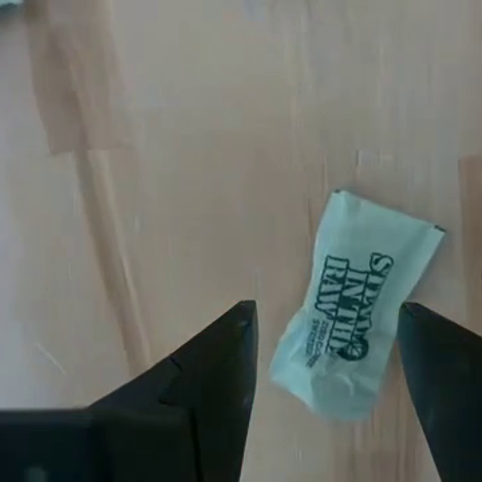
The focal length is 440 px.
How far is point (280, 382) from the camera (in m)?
0.127
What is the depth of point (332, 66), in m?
0.112
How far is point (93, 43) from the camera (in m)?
0.113
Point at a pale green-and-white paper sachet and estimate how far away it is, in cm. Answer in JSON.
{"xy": [376, 245], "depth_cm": 11.9}
